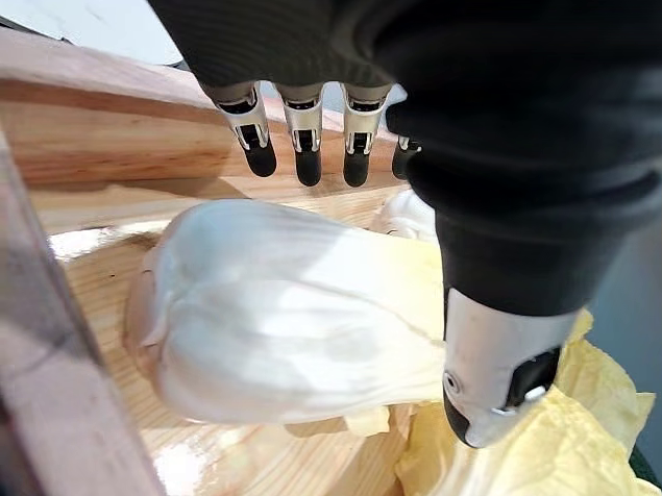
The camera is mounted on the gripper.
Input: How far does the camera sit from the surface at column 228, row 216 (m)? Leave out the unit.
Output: 0.115
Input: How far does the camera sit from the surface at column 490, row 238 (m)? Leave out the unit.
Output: 0.060
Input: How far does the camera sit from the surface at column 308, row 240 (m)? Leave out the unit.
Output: 0.129
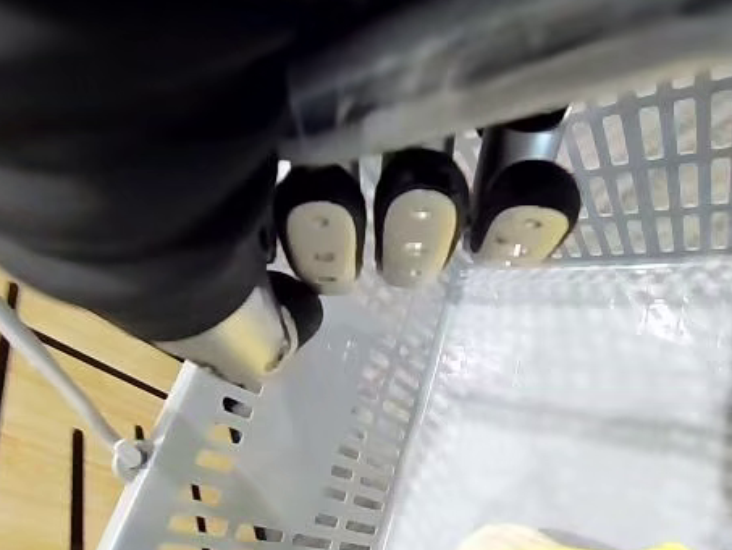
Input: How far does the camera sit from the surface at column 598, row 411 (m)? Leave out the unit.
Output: 0.285
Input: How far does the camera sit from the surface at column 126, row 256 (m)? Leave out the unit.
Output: 0.064
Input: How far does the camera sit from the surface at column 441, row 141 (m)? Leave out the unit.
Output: 0.092
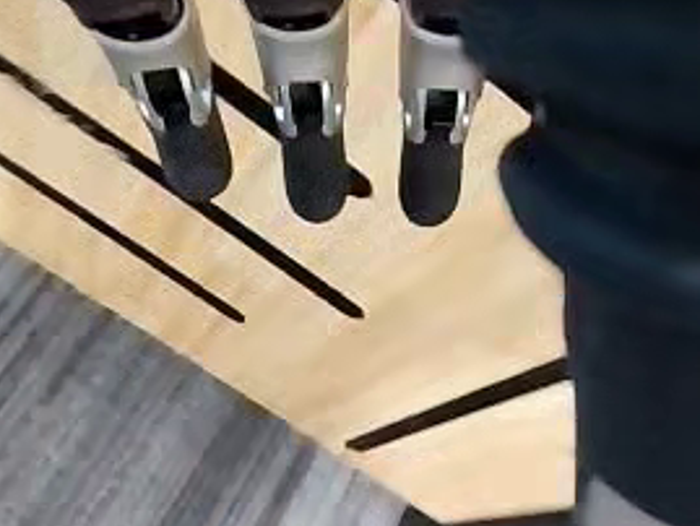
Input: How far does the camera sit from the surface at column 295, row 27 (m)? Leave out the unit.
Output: 0.159
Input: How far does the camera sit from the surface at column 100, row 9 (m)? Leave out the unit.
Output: 0.130
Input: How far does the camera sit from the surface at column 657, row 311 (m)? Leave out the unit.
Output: 0.064
